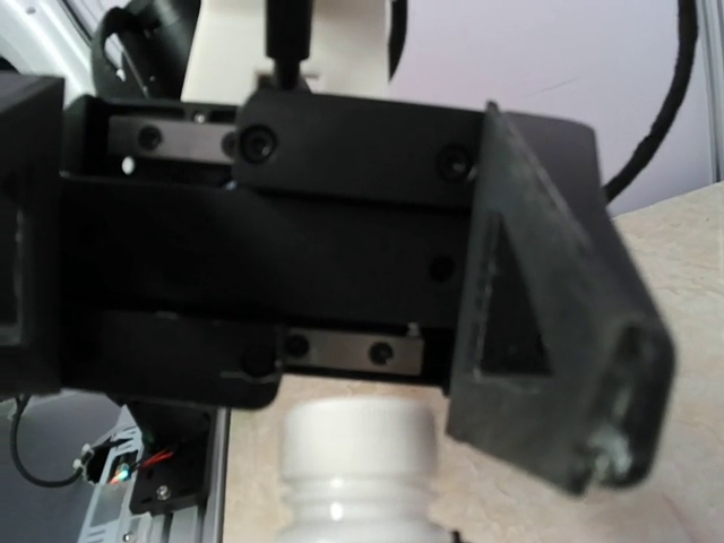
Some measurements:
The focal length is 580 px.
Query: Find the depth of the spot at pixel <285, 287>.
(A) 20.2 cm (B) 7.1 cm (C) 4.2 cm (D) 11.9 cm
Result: (D)
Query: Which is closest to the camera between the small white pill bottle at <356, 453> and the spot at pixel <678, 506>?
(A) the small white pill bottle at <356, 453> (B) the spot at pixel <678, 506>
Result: (A)
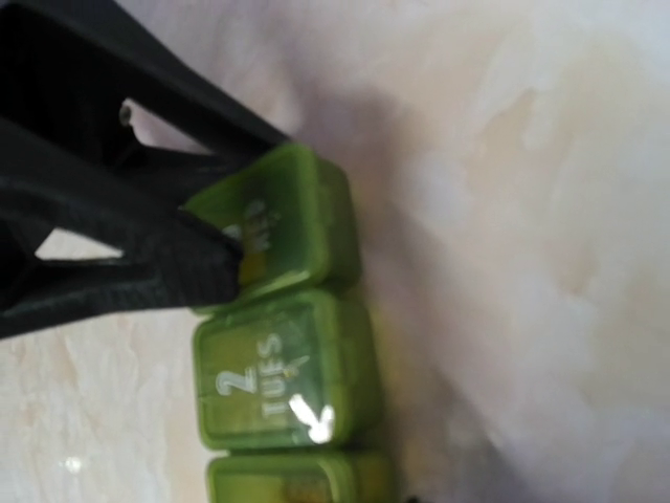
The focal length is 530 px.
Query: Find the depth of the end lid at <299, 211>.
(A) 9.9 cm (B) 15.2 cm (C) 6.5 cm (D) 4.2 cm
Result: (A)
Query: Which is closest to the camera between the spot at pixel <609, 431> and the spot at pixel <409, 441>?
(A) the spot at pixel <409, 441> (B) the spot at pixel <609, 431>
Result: (B)
